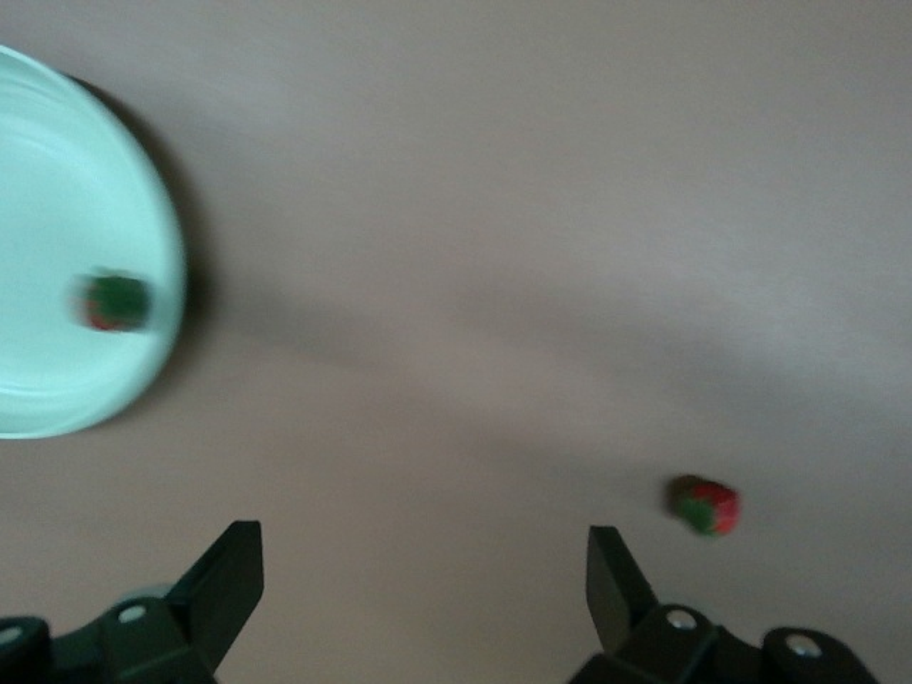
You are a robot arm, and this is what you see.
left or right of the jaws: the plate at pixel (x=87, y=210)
Left.

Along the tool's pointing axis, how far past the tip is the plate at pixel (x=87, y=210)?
13.1 centimetres.

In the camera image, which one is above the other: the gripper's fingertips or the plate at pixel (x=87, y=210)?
The plate at pixel (x=87, y=210).

